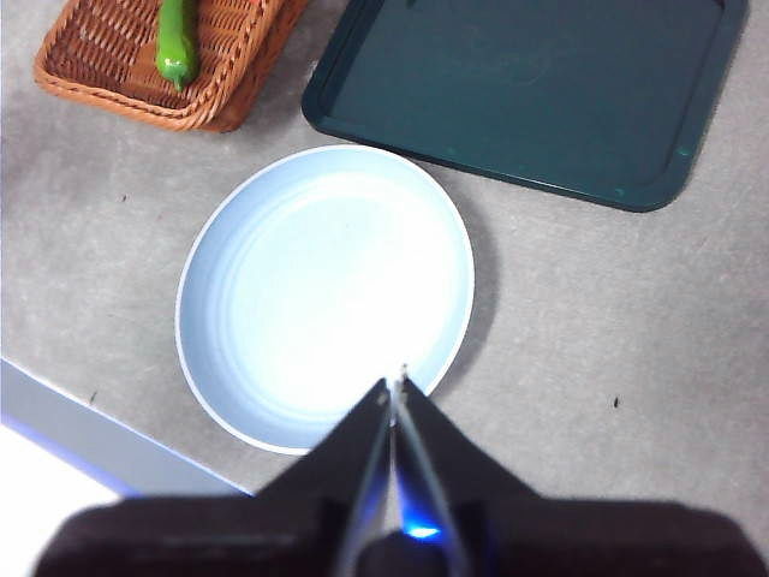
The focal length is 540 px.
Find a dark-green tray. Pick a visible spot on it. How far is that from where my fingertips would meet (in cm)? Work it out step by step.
Where the fingertips would meet: at (398, 416), depth ≈ 12.3 cm
Dark-green tray: at (530, 90), depth ≈ 35.3 cm
Ahead = object depth - fingertip depth = 35.3 - 12.3 = 23.0 cm
Right of the fingertips ≈ 8.7 cm
Down from the fingertips ≈ -15.7 cm
Distance = sqrt(ahead^2 + right^2 + down^2) = sqrt(23.0^2 + 8.7^2 + (-15.7)^2) = 29.2 cm
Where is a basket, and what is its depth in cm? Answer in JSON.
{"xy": [226, 60], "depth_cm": 35.6}
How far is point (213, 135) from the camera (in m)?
0.43
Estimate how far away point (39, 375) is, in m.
0.41
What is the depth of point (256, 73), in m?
0.40
